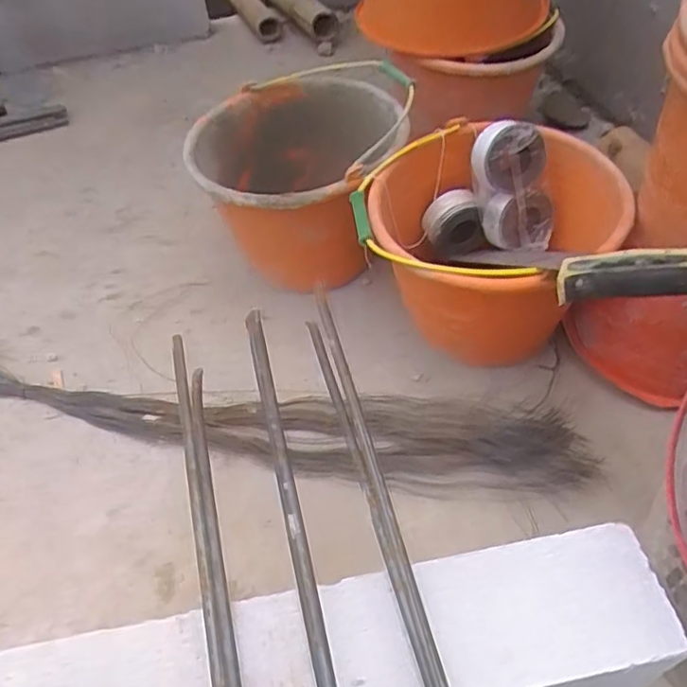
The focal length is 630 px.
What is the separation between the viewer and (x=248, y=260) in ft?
3.227

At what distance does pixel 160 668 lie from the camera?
1.488 feet

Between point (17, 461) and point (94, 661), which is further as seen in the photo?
point (17, 461)

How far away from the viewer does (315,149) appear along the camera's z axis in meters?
1.062

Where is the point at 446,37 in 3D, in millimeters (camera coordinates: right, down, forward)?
(175, -521, 1068)

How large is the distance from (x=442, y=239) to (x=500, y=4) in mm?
489

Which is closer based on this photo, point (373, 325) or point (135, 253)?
point (373, 325)

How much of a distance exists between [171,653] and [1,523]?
46.3cm

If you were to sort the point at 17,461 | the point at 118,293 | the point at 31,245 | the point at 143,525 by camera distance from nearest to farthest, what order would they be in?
the point at 143,525, the point at 17,461, the point at 118,293, the point at 31,245

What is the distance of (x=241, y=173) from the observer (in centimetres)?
103.8

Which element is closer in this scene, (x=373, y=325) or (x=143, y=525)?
(x=143, y=525)

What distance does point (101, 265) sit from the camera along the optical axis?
3.638ft

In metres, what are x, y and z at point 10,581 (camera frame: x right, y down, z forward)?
(-0.393, 0.281, 0.740)

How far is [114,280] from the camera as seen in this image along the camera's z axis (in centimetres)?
106.0

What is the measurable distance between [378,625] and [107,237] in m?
0.947

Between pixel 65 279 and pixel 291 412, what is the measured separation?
543 millimetres

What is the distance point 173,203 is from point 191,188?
5.0 centimetres

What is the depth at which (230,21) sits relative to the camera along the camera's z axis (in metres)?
1.689

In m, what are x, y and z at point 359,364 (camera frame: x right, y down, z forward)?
(0.023, 0.031, 0.905)

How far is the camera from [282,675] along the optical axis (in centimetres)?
45.1

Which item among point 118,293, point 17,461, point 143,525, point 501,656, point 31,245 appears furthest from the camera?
point 31,245

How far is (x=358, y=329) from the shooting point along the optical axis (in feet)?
3.134

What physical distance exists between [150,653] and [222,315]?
2.052ft
